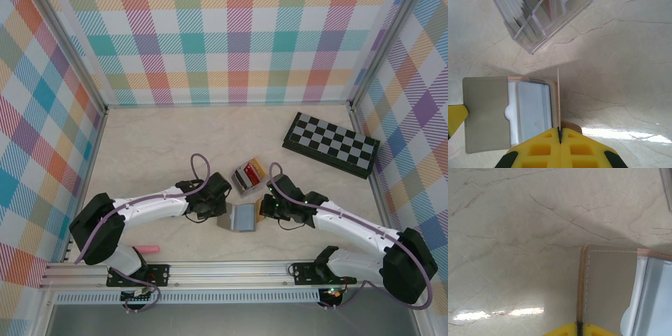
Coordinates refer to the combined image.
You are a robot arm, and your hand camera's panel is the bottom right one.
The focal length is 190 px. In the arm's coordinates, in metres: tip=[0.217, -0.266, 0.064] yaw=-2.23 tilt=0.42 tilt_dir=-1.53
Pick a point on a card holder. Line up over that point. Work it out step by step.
Card holder: pixel (609, 286)
Where the gripper would land: (558, 300)
Error right in the image ≈ 0.032 m
Error up in the image ≈ 0.011 m
Image right, in the arm's axes = (cos(yaw), sin(yaw)) = (cos(-2.23), sin(-2.23)) = (-0.612, -0.790)
Image up, in the arm's axes = (-sin(yaw), cos(yaw)) = (0.790, -0.612)
Move = error right × image right + error up × image up = 0.032 × (-0.612, -0.790) + 0.011 × (0.790, -0.612) = (-0.011, -0.032) m
Target = tip + move = (0.217, -0.266) + (-0.011, -0.032) = (0.206, -0.298) m
Length of the move = √((-0.011)² + (-0.032)²) = 0.034 m
Lined up to begin with (within 0.02 m)? 0.034 ≥ 0.02, so no
